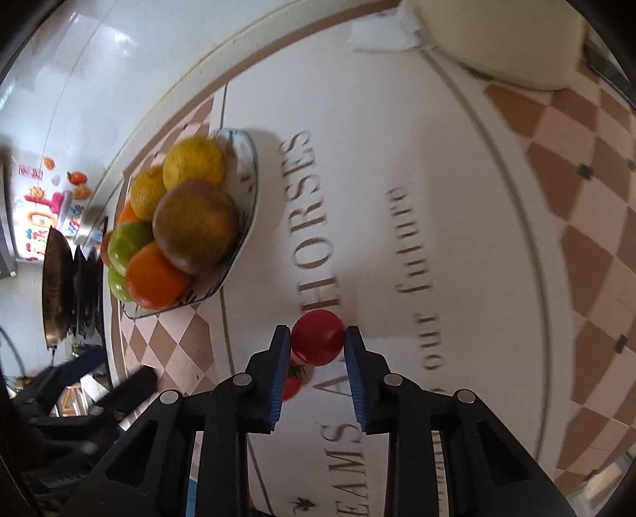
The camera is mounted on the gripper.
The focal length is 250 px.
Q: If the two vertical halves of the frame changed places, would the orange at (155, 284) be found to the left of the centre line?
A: no
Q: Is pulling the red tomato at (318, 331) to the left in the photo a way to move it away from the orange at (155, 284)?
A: no
